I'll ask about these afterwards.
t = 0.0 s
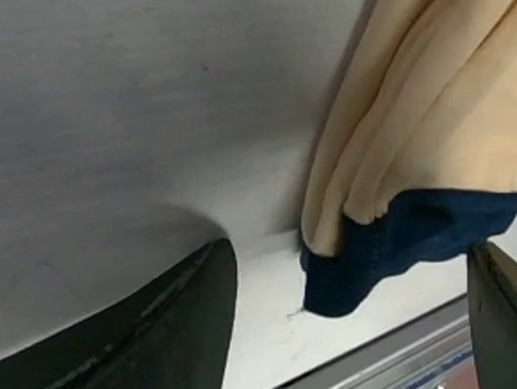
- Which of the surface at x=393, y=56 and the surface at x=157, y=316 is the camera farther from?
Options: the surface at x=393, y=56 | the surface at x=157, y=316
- the surface at x=393, y=56
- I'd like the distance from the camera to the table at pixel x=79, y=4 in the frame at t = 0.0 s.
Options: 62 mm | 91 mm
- 91 mm
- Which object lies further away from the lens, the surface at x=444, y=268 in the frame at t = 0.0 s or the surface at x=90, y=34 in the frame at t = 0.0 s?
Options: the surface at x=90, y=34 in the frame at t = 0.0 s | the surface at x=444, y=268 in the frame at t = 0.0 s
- the surface at x=444, y=268 in the frame at t = 0.0 s
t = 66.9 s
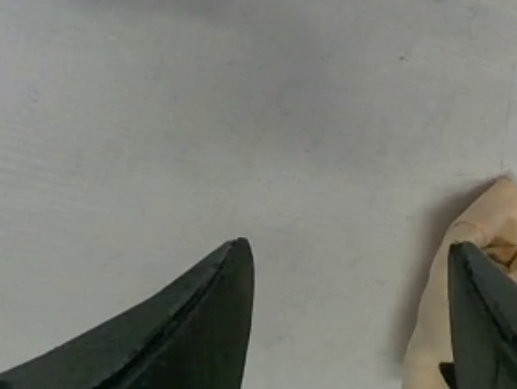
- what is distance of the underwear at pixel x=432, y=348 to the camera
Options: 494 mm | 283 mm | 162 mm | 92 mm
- 283 mm
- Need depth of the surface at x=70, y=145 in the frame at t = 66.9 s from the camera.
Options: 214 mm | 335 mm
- 214 mm
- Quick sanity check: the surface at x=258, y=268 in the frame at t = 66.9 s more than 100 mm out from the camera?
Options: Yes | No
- Yes
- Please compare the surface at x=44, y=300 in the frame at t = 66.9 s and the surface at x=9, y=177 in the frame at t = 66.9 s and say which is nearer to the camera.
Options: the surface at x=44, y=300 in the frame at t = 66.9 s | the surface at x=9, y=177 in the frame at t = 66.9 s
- the surface at x=9, y=177 in the frame at t = 66.9 s
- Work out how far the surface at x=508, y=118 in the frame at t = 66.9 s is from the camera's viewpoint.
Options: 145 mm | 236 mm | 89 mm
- 236 mm
